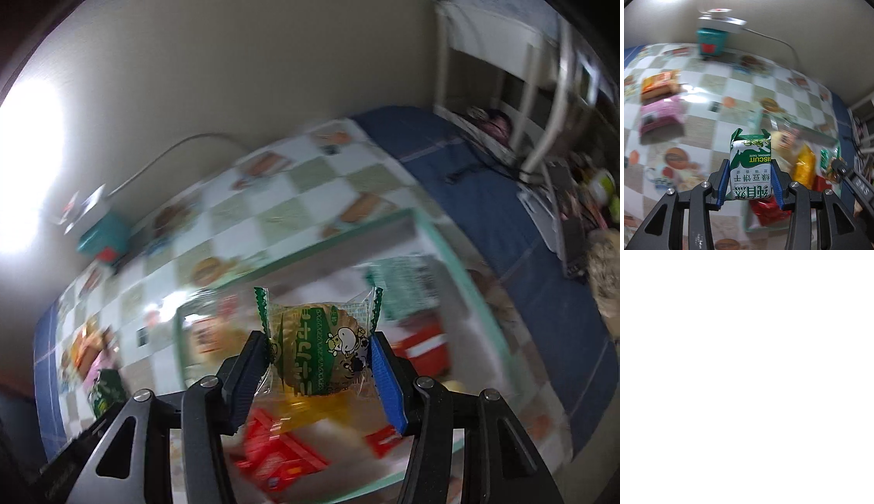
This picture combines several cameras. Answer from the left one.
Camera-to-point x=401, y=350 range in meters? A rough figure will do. About 0.18 m.
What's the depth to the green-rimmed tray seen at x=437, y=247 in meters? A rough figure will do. The camera is 0.22 m from the green-rimmed tray seen at x=437, y=247.
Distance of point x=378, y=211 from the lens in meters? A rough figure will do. I'd estimate 0.28 m.
